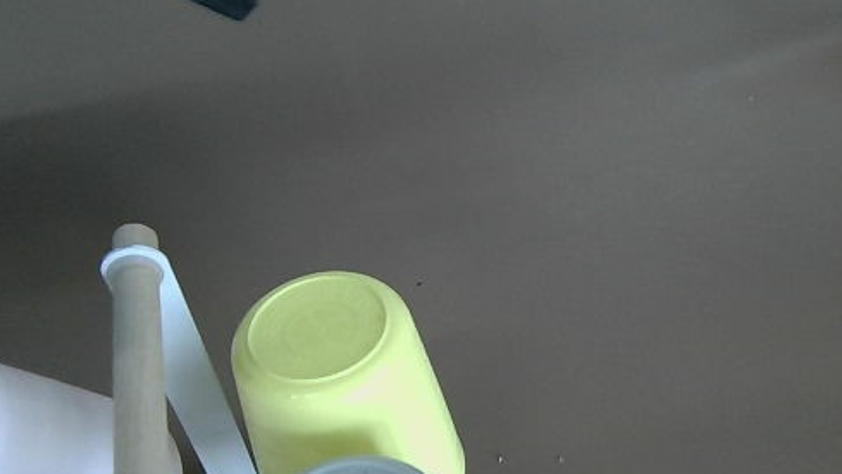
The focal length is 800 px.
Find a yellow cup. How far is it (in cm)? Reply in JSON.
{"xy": [333, 374], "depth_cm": 23.5}
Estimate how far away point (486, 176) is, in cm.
52.4
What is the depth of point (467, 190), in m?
0.516
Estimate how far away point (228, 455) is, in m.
0.346
